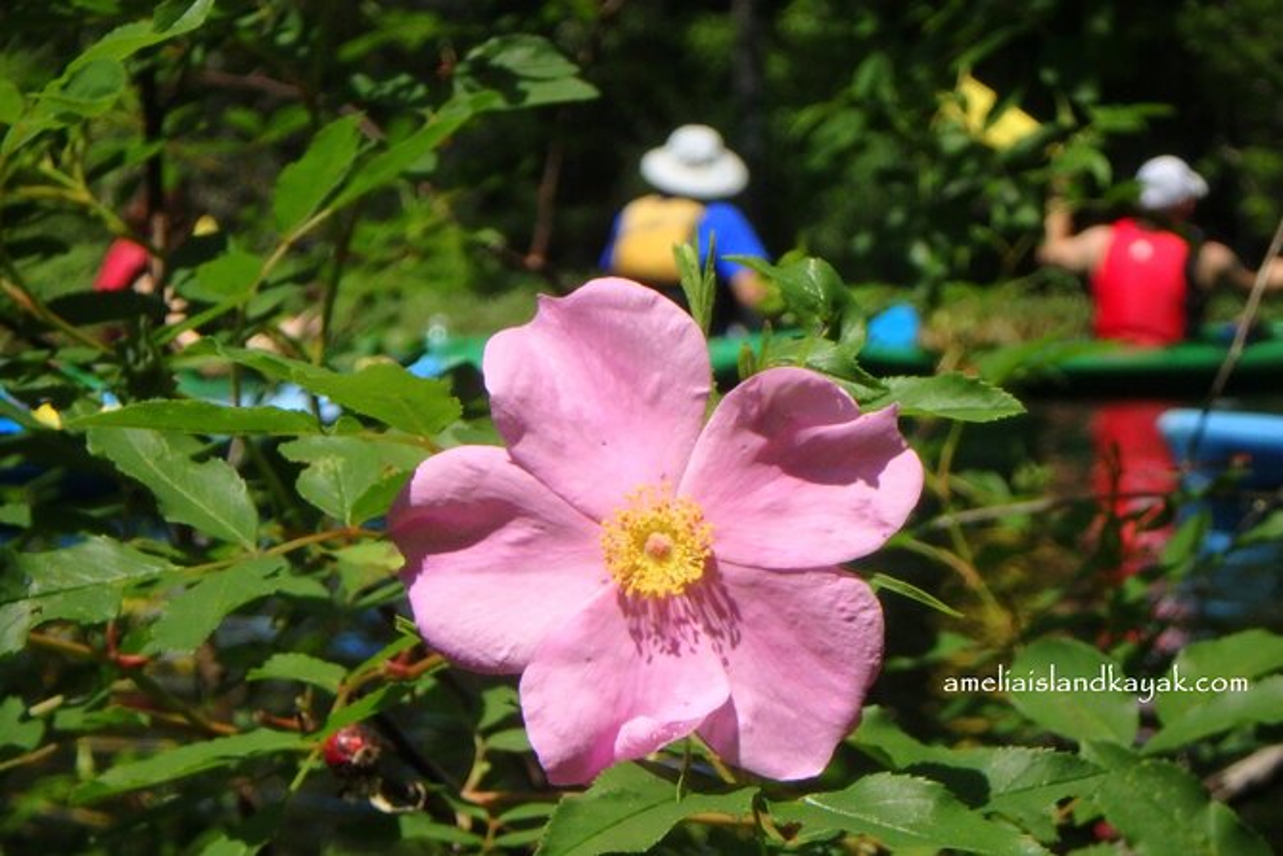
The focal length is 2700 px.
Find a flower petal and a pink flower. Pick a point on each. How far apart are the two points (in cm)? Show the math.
Flower petal: pixel (800, 473), depth ≈ 33.7 cm
Pink flower: pixel (658, 544), depth ≈ 33.7 cm
Gap in the image plane ≈ 2.0 cm
Depth gap = 33.7 - 33.7 = 0.0 cm
Straight-line distance = √(gap in the image plane² + depth gap²) = √(2.0² + 0.0²) = 2.0 cm
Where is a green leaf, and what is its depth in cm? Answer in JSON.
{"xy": [986, 772], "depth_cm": 37.1}
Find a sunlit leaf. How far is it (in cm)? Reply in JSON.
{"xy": [200, 419], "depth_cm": 34.1}
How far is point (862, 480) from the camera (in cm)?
33.5
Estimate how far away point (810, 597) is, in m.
0.336
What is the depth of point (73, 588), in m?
0.367
